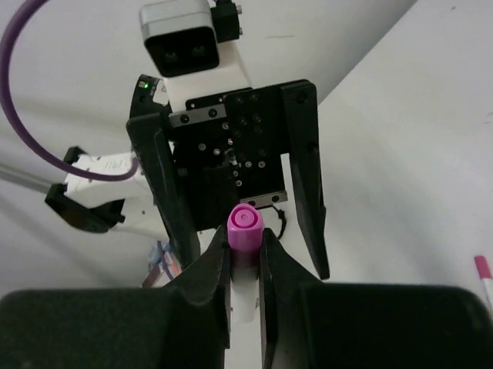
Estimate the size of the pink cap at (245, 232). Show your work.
True span ≈ 1.8 cm
Endpoints: (245, 204), (245, 251)
Span in the image = 251 - 204 = 47 px
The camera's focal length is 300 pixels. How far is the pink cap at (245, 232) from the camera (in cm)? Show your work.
Distance = focal length × true span / span in the image = 300 × 1.8 / 47 = 11.5 cm
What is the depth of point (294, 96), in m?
0.191
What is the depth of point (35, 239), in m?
0.937
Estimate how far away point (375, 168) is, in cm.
58.6
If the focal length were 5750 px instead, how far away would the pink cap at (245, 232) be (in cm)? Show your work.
Distance = focal length × true span / span in the image = 5750 × 1.8 / 47 = 220.2 cm
